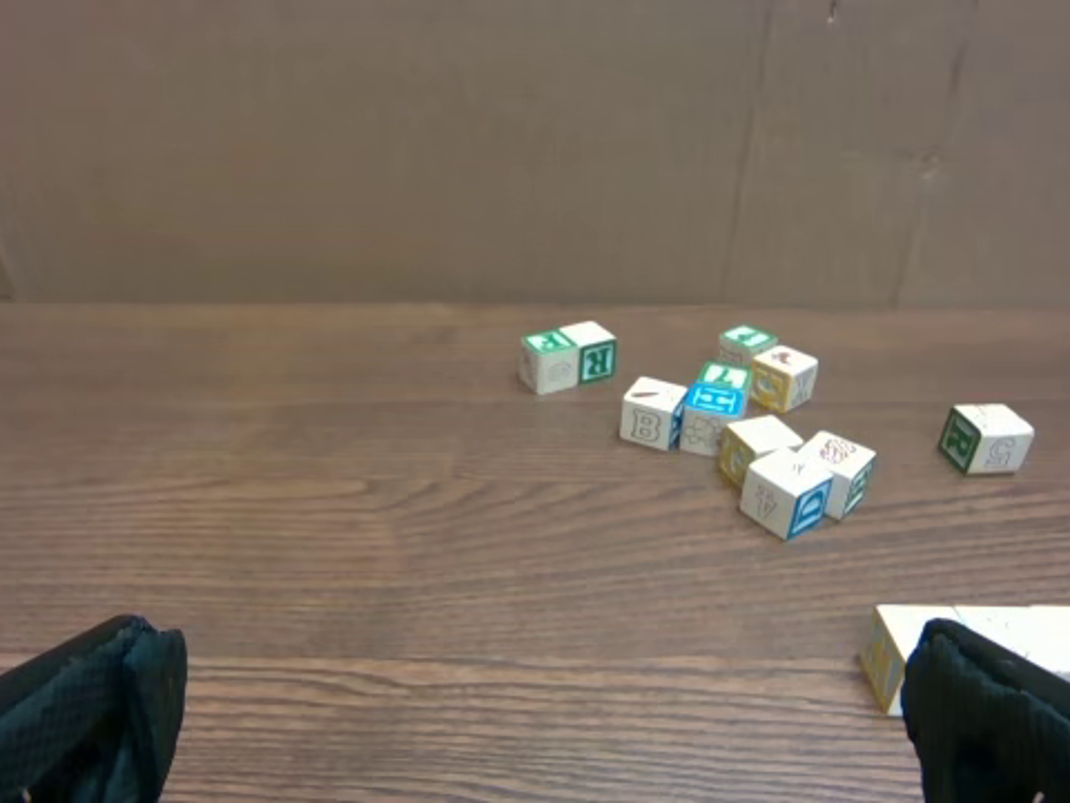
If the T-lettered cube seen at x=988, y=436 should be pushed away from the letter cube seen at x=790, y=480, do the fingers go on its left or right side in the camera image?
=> left
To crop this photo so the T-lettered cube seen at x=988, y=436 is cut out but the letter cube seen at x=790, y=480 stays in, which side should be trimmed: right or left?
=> right
